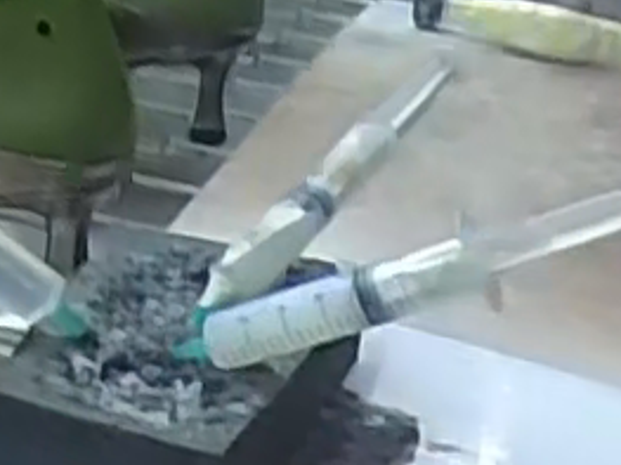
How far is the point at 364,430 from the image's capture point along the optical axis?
446 millimetres

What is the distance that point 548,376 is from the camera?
0.49 meters

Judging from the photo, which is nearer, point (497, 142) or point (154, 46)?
point (497, 142)

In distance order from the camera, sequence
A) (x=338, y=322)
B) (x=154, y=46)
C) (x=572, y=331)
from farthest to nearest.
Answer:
(x=154, y=46) → (x=572, y=331) → (x=338, y=322)

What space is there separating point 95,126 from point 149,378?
0.683 feet

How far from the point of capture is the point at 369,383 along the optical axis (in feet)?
1.53

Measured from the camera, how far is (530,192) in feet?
2.13

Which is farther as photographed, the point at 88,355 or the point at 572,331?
the point at 572,331

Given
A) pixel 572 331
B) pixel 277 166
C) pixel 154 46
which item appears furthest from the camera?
pixel 154 46

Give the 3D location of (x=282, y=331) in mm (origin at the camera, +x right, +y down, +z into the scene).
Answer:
(-8, 27, 389)

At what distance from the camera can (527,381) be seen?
0.49m

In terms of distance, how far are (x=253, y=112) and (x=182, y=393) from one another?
1.704ft

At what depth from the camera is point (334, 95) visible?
73.8cm

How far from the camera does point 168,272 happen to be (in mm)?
454

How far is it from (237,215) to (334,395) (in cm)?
16.5

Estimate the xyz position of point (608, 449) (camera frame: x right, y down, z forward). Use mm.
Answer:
(93, 68, 458)

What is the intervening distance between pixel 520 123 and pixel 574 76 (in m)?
0.14

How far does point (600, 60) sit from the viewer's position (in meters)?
0.86

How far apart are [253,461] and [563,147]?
12.96 inches

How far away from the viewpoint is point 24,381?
0.38 m

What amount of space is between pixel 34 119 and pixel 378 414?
209 millimetres

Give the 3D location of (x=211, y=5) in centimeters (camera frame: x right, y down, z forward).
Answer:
(-5.6, -12.7, 80.9)

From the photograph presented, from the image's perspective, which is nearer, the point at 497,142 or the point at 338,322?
the point at 338,322
